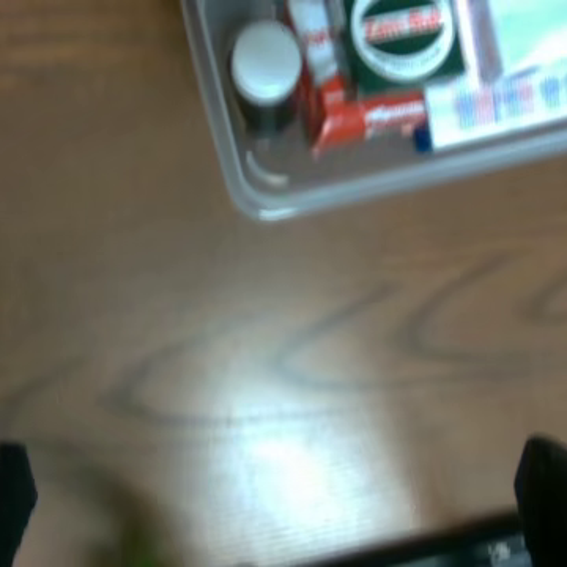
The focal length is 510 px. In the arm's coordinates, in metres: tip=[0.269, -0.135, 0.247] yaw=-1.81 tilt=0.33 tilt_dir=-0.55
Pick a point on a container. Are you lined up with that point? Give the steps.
Container: pixel (270, 172)
Where the gripper would land: (220, 280)
Gap right in the picture ≈ 0.033 m
Gap up in the picture ≈ 0.072 m
Picture right, in the arm's axes = (cos(yaw), sin(yaw)) = (cos(-1.81), sin(-1.81)) = (-0.237, -0.972)
Picture up, in the arm's axes = (-sin(yaw), cos(yaw)) = (0.972, -0.237)
Move = gap right * picture right + gap up * picture up = 0.033 * (-0.237, -0.972) + 0.072 * (0.972, -0.237) = (0.062, -0.049) m
New position = tip + move = (0.269, -0.135) + (0.062, -0.049) = (0.331, -0.184) m
Distance to move = sqrt(0.062^2 + (-0.049)^2) = 0.079 m
Lined up (within 0.02 m)? 0.079 >= 0.02, so no
